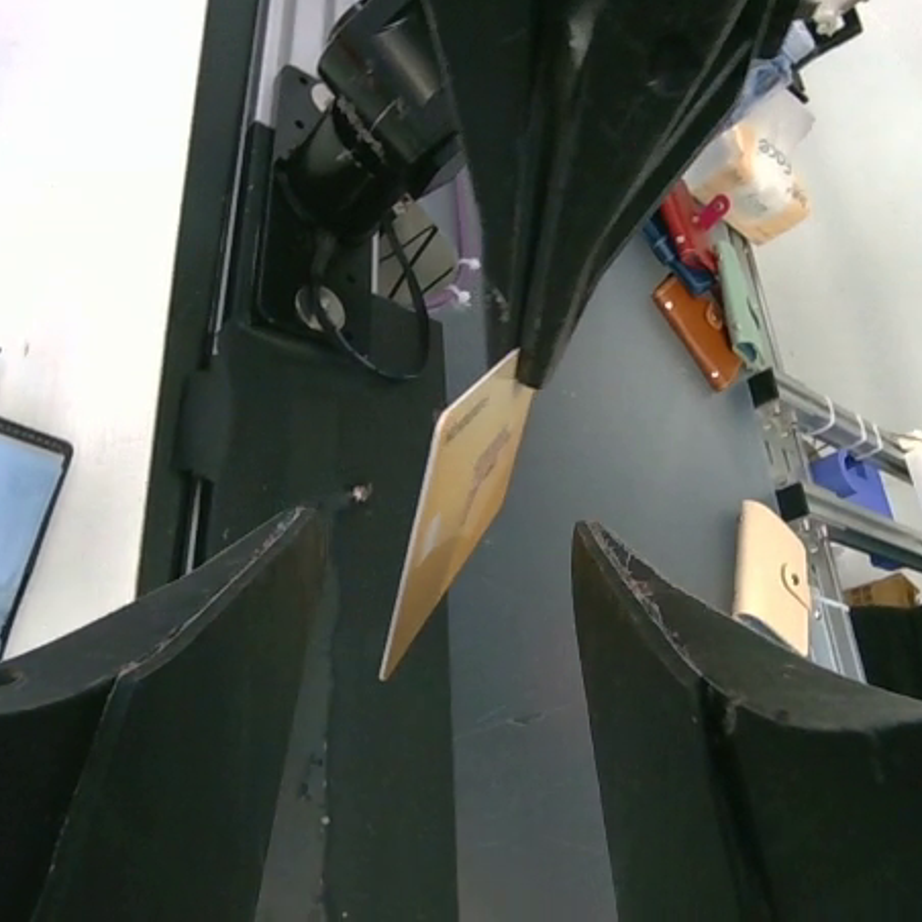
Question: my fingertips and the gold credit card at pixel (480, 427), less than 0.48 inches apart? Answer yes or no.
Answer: No

